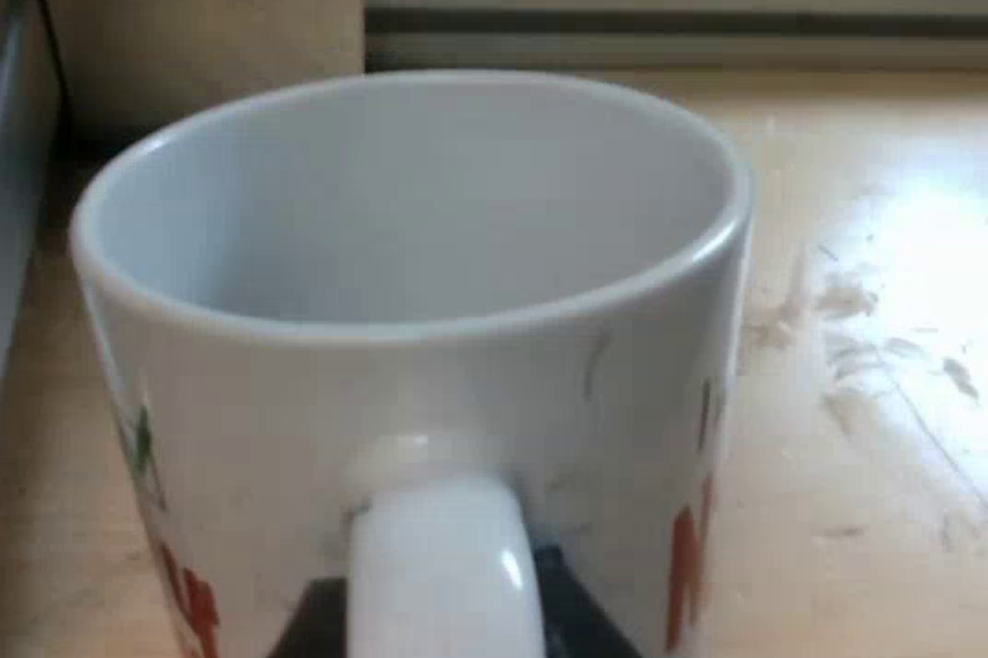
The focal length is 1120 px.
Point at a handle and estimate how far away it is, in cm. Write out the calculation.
Location: (445, 611)
Endpoints: (349, 653), (542, 645)
Span in pixels = √((542 − 349)² + (653 − 645)²) = 193 px
Actual span ≈ 1.6 cm
Distance from the camera = focal length × actual span / span in pixels = 1120 × 1.6 / 193 = 9.3 cm
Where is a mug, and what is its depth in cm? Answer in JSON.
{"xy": [367, 375], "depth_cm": 10.5}
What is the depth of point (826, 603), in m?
0.226
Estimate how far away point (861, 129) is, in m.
0.335
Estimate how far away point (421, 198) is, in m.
0.172
